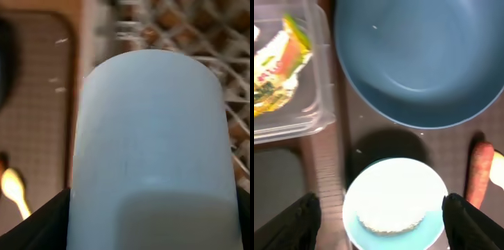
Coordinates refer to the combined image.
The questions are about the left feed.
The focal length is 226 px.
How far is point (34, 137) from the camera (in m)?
0.364
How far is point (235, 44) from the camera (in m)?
0.316
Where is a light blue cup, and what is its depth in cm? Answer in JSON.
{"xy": [151, 139], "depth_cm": 7.1}
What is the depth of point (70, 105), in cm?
35.6
